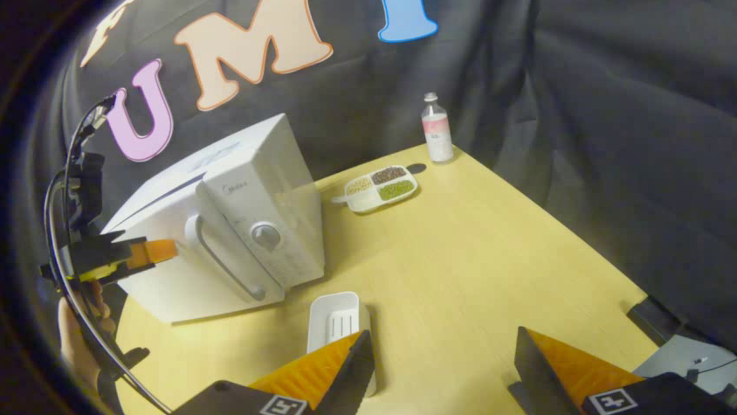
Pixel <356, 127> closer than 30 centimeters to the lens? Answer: nope
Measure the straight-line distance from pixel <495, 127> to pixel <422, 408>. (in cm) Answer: They're about 85.5 centimeters apart.
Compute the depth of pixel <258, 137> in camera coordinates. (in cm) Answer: I'd estimate 40.7 centimeters.
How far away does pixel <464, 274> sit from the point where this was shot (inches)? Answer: It's 14.1 inches away.
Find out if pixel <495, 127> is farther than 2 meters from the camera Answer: nope
